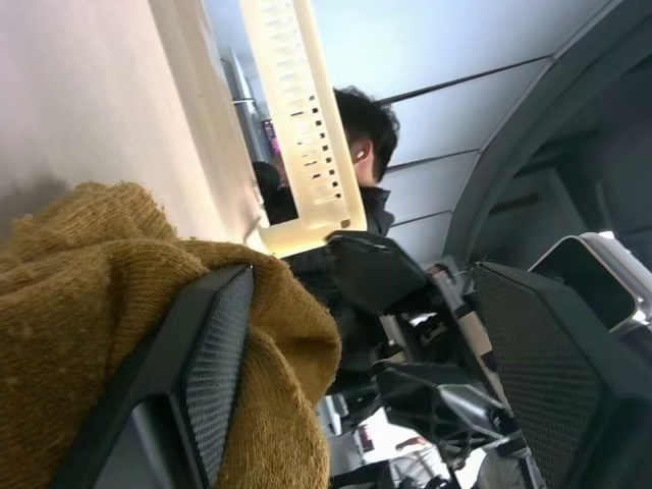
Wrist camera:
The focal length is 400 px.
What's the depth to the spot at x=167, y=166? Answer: 0.204 metres
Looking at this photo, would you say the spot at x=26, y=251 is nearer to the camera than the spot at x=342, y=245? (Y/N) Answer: Y
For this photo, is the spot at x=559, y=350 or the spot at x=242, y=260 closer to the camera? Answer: the spot at x=559, y=350
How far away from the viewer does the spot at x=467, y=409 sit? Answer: 0.133 metres
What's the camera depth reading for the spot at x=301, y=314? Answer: 0.118 metres
